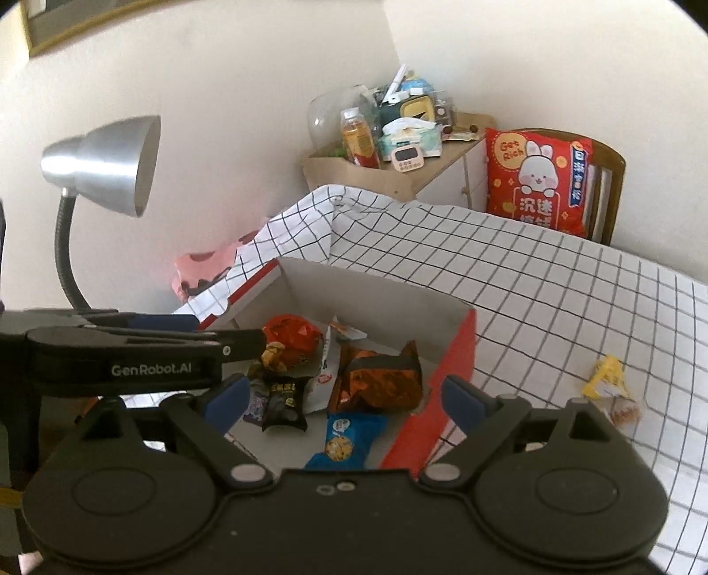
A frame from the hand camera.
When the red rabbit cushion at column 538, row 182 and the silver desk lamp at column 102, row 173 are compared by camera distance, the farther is the red rabbit cushion.
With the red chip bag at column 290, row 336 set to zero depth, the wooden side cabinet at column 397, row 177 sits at 0.30 metres.
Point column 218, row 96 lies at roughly 0.62 metres from the camera.
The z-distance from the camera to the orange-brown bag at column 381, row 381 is 0.32 metres.
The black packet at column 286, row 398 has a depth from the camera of 0.36 metres.
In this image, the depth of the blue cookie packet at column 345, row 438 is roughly 0.30 metres.
